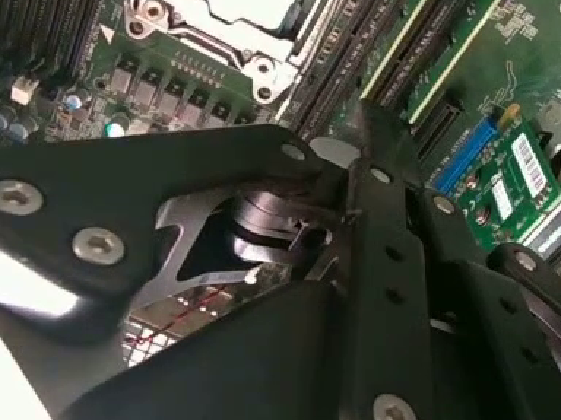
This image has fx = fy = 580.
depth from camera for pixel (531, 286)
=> Around 11.1 cm
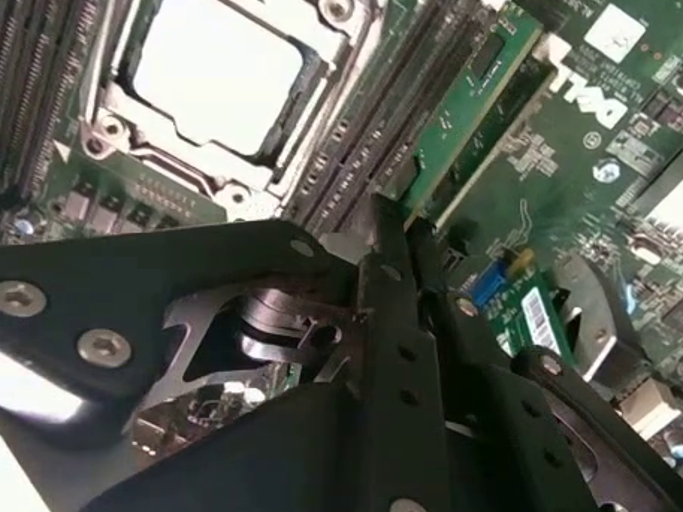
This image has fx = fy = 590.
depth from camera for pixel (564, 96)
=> Around 17.9 cm
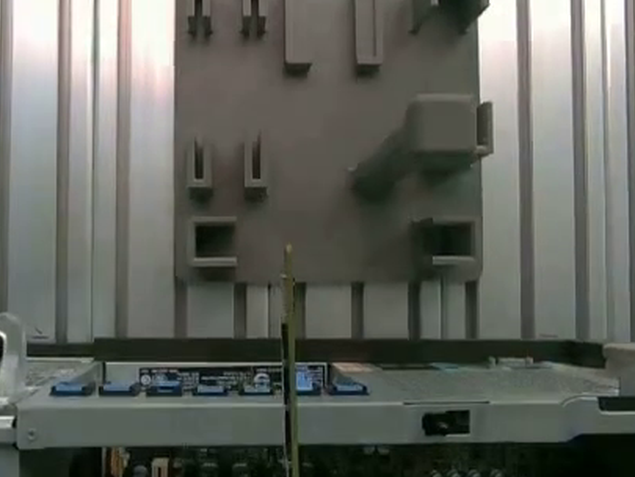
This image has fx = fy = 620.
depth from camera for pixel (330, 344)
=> Around 40.6 cm
